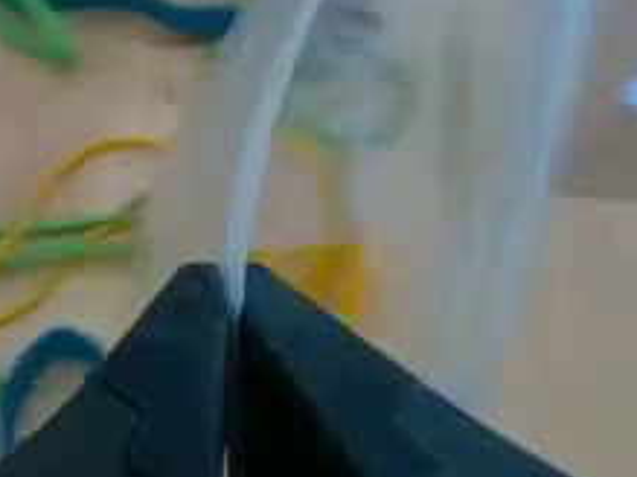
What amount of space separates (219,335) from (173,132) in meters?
0.230

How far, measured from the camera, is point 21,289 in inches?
10.74

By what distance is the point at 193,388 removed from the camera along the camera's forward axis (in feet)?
0.241

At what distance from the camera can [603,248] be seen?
0.283m

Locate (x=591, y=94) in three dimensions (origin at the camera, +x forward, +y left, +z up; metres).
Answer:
(0.316, -0.084, 0.046)

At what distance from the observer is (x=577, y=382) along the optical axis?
10.27 inches

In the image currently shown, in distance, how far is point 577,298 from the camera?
275 millimetres

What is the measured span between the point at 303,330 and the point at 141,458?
2.7 centimetres

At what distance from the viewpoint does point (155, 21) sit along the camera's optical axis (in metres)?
0.336

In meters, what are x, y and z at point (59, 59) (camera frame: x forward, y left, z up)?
(0.324, 0.093, 0.064)

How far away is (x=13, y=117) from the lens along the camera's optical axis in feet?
1.017

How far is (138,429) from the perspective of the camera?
67 mm

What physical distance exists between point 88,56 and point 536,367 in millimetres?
180

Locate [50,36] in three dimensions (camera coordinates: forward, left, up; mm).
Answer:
(324, 96, 72)

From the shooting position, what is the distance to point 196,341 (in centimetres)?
8.2

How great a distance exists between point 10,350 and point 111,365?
0.650 feet
